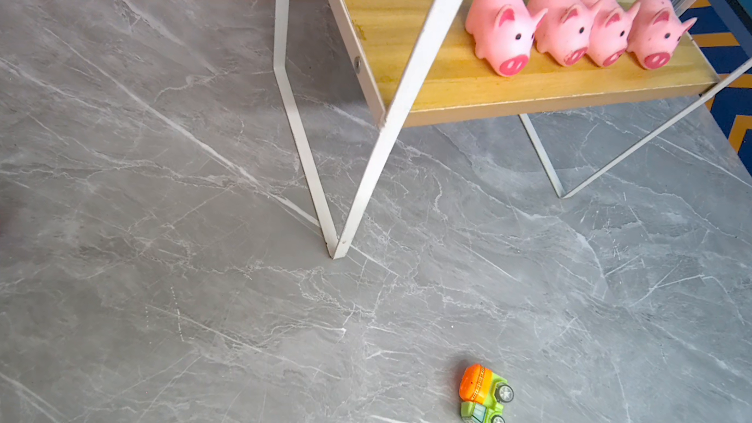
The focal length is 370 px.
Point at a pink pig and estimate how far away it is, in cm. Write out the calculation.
Location: (499, 22)
Edges: (471, 6), (530, 46)
Apparent span = √((530 - 471)² + (46 - 6)²) = 71 px
Actual span ≈ 3.9 cm
Depth = focal length × actual span / apparent span = 370 × 3.9 / 71 = 20.3 cm
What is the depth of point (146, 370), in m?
0.256
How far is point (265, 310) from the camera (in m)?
0.292
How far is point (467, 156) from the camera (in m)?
0.409
